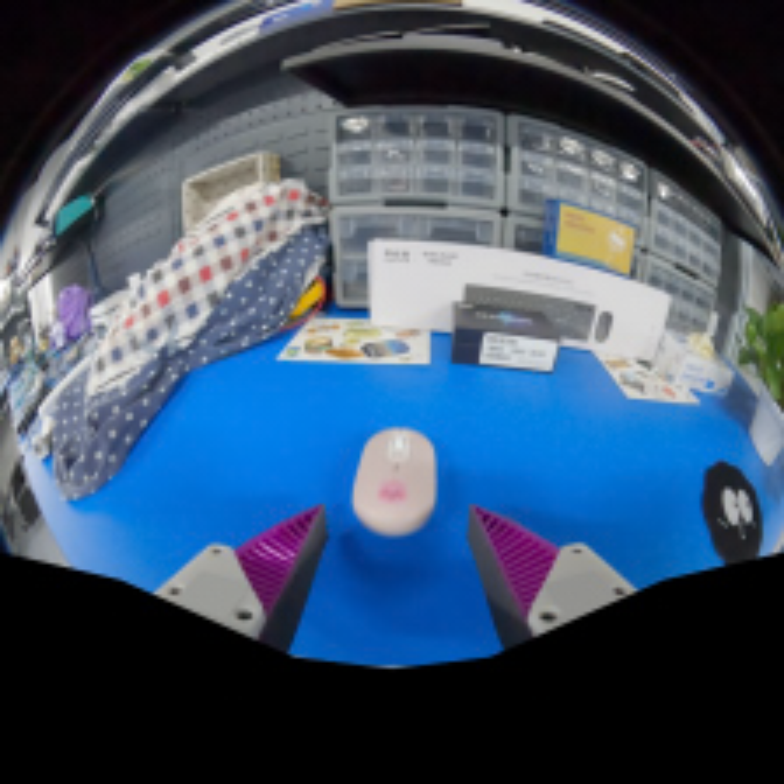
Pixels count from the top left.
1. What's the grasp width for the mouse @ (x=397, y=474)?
6 centimetres
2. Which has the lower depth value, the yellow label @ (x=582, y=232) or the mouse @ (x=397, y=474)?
the mouse
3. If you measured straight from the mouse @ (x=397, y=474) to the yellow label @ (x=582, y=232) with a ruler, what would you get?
42 centimetres
